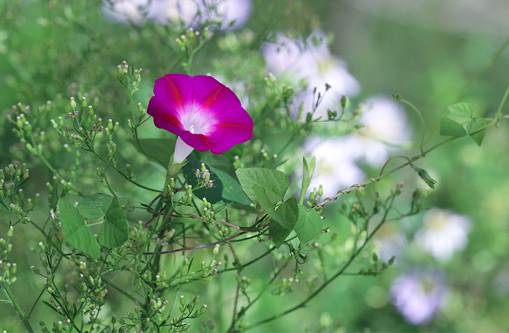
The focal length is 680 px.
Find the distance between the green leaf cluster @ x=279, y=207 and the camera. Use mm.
305 millimeters

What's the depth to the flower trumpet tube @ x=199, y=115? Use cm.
33.1 centimeters

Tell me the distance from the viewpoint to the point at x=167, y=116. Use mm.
309 millimeters

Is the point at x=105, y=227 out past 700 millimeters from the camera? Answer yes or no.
No

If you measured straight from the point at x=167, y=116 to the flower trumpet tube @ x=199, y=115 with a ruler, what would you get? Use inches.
1.0 inches

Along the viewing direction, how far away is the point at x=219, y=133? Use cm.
32.2 centimeters

